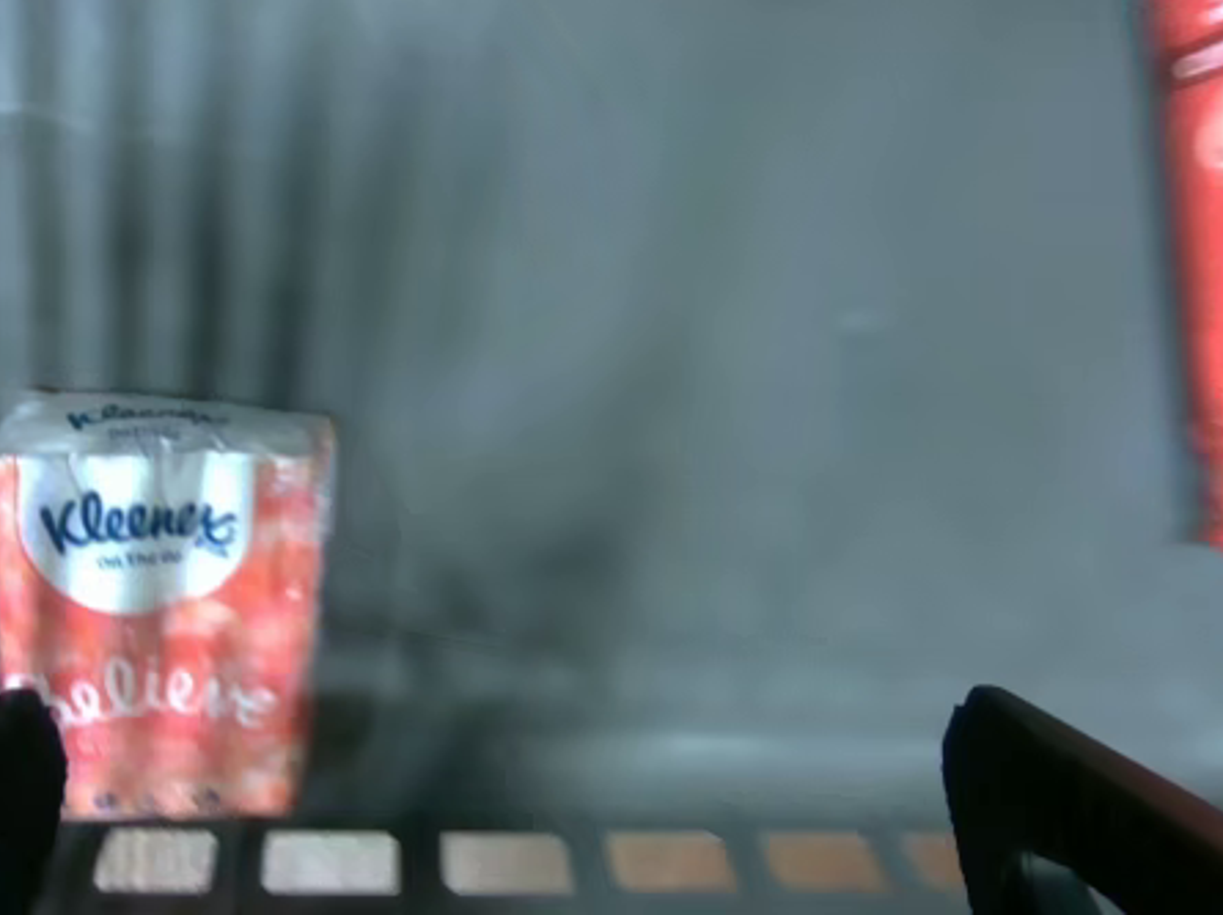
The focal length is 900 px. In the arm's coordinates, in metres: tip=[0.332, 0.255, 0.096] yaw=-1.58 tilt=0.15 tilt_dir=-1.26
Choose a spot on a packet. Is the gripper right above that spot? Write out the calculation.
Packet: pixel (155, 498)
Going straight down, the gripper lands at: (444, 433)
Error right in the image: about -0.047 m
Error up in the image: about 0.002 m
Image right, in the arm's axes = (cos(yaw), sin(yaw)) = (cos(-1.58), sin(-1.58)) = (-0.009, -1.000)
Image up, in the arm's axes = (-sin(yaw), cos(yaw)) = (1.000, -0.009)
Move = error right * image right + error up * image up = -0.047 * (-0.009, -1.000) + 0.002 * (1.000, -0.009) = (0.002, 0.047) m
Target = tip + move = (0.332, 0.255) + (0.002, 0.047) = (0.334, 0.302) m
Distance to move = sqrt(0.002^2 + 0.047^2) = 0.047 m
Lined up (within 0.02 m)? 0.047 >= 0.02, so no
